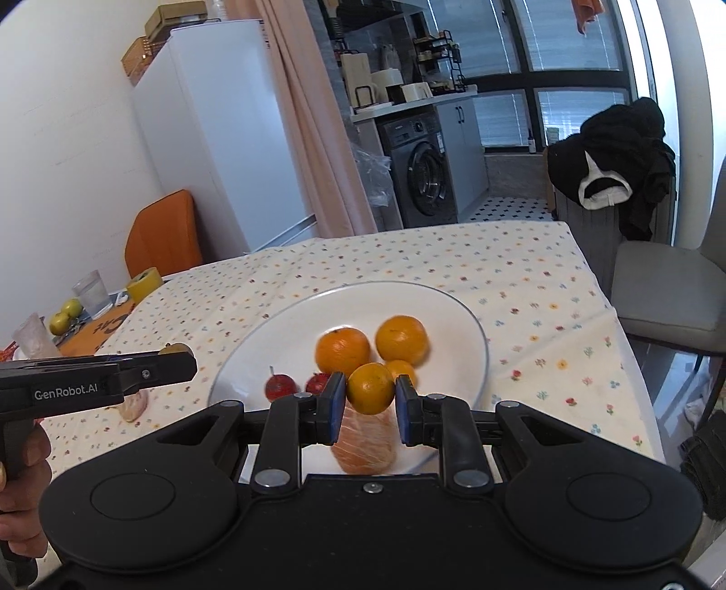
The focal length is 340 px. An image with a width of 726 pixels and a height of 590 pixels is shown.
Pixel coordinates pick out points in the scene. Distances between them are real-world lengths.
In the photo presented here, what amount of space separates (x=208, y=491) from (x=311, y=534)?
0.067 ft

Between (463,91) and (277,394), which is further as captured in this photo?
(463,91)

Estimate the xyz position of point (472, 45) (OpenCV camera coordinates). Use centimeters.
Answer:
(77.3, -198.8, 200.5)

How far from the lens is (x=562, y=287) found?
284mm

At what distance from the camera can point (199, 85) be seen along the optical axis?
2.628 feet

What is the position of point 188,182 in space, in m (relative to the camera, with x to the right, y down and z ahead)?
(-0.676, -0.430, 1.051)

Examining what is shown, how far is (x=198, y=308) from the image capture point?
1.507ft

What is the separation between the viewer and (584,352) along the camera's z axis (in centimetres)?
20.6

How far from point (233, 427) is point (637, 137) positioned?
3.611 feet

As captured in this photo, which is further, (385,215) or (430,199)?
(430,199)

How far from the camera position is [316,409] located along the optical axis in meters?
0.100

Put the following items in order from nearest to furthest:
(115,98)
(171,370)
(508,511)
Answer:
(508,511)
(171,370)
(115,98)

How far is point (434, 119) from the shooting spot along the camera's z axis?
1.789 metres

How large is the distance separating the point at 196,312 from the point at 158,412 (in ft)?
0.653

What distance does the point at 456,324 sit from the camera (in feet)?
0.783

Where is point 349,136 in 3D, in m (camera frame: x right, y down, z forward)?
(-0.103, -0.706, 1.336)

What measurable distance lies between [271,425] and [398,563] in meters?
0.049

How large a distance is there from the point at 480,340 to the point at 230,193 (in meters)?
1.001

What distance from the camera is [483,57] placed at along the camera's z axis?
6.613ft

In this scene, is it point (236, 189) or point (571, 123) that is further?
point (571, 123)

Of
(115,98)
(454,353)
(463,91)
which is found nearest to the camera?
(454,353)

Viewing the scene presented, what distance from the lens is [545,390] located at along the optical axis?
199mm

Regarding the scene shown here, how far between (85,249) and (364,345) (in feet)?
4.592
